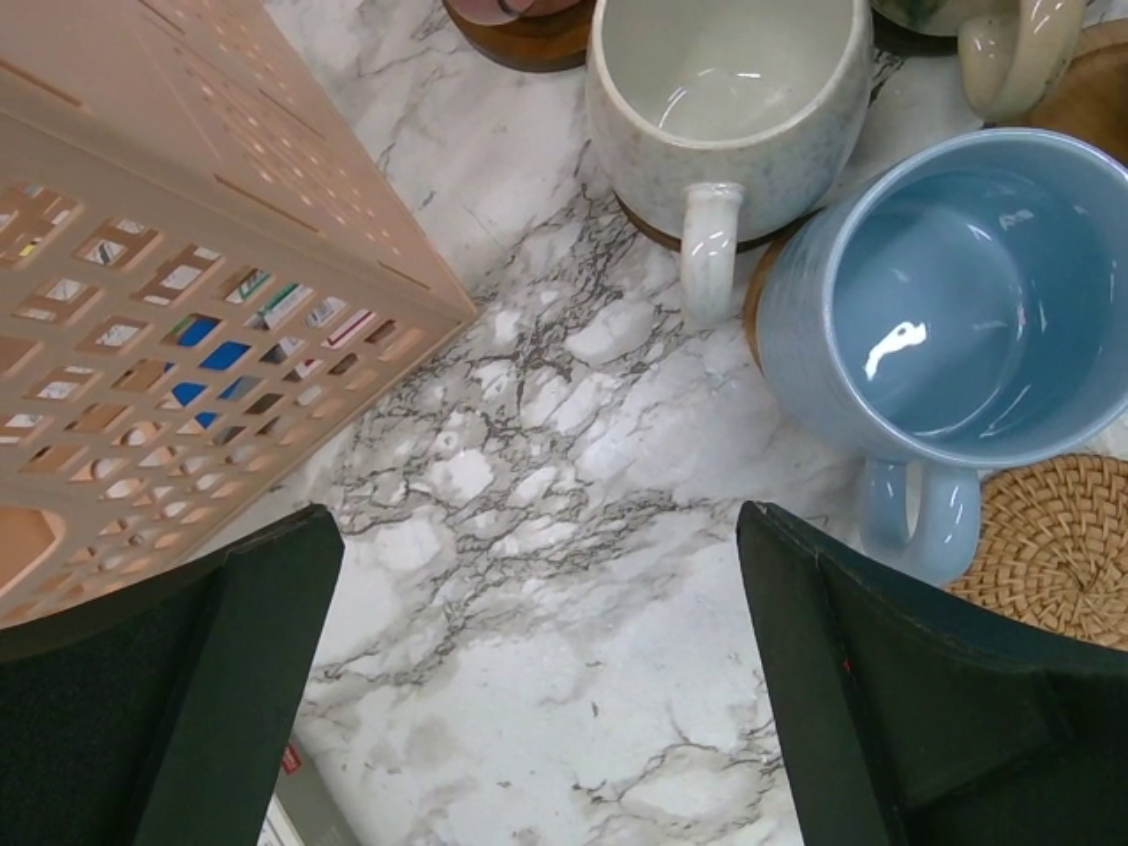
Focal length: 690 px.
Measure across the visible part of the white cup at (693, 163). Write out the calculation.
Actual size ≈ 8.1 cm
Edges: (601, 163), (845, 163)
Size in pixels = 845 − 601 = 244 px
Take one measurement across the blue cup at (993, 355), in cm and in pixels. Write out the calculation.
Actual size ≈ 8.7 cm
Edges: (887, 173), (1052, 455)
Size in pixels = √((1052 − 887)² + (455 − 173)²) = 327 px
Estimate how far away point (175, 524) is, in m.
0.31
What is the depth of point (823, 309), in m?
0.19
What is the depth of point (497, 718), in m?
0.31
